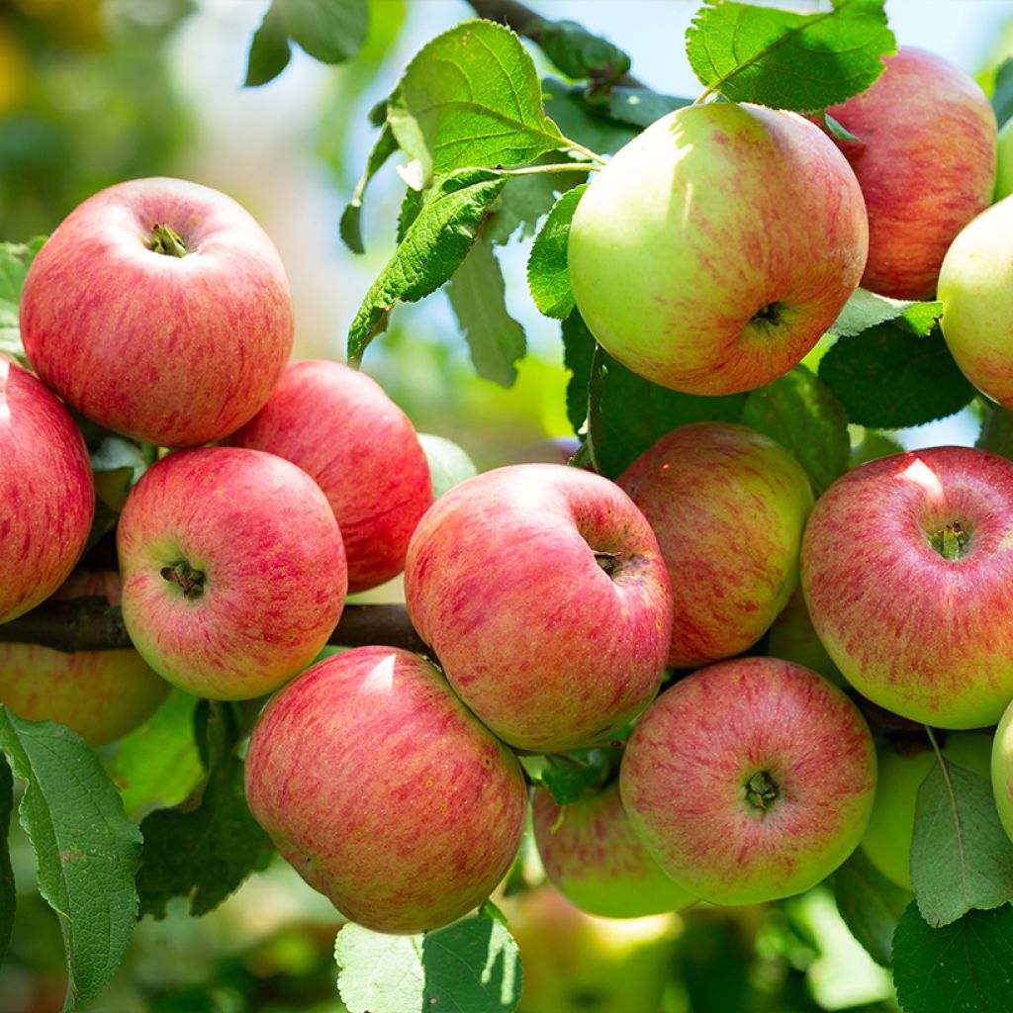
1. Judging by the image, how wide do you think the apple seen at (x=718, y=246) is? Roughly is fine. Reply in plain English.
7 cm wide.
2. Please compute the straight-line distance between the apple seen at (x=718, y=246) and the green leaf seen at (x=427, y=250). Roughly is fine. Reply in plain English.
It comes to 7 cm.
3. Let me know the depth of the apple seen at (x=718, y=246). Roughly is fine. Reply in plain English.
42 cm or so.
